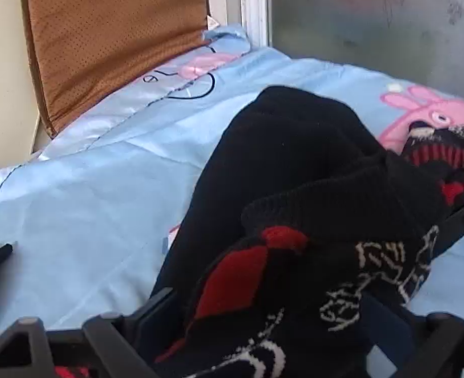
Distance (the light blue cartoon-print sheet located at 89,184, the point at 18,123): 0.171 m
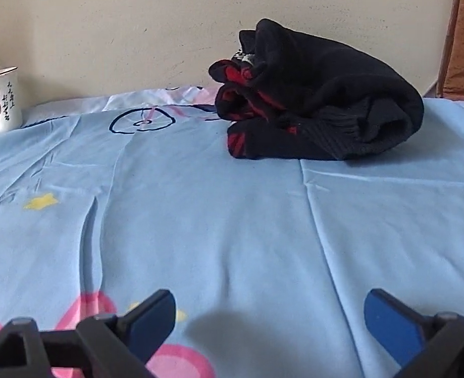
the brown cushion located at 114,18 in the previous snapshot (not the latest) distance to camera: 0.461 m
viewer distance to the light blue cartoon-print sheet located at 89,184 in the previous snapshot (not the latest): 0.333 m
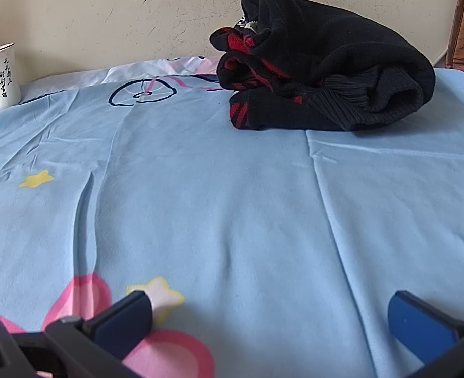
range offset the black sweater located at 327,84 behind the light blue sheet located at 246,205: 0.077 m
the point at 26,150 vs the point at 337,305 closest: The point at 337,305
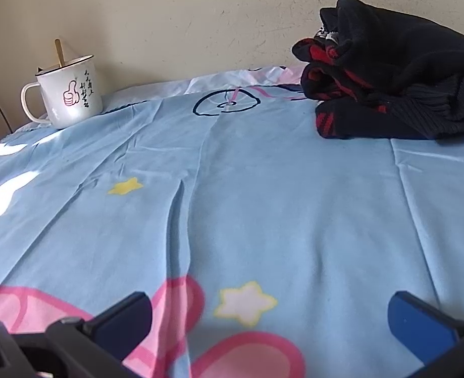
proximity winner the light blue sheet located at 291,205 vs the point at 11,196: The light blue sheet located at 291,205
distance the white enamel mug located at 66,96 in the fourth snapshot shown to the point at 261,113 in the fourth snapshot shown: 0.269 m
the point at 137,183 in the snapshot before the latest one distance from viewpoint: 0.236 m
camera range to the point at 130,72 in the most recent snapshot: 0.526 m
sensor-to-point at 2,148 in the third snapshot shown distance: 0.307 m
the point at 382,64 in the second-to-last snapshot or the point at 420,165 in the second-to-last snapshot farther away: The point at 382,64 in the second-to-last snapshot
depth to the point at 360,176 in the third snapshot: 0.225 m
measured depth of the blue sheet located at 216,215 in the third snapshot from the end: 0.235 m
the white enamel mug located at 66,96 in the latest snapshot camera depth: 0.459 m
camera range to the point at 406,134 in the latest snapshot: 0.264 m
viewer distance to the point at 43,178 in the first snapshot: 0.350 m
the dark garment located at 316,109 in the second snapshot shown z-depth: 0.306 m
